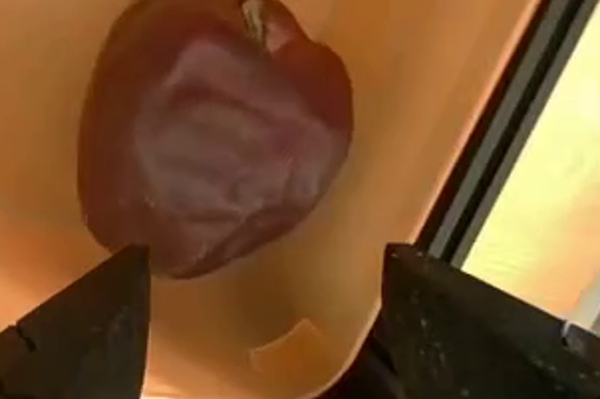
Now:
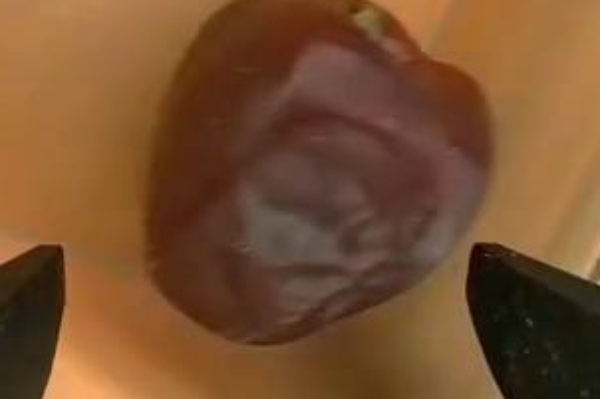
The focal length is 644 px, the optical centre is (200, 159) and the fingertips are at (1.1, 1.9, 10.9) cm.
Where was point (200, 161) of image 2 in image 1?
[112, 135]
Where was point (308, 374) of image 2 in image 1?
[224, 298]
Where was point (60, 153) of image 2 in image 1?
[2, 126]
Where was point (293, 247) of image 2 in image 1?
[190, 200]
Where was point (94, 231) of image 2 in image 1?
[37, 189]
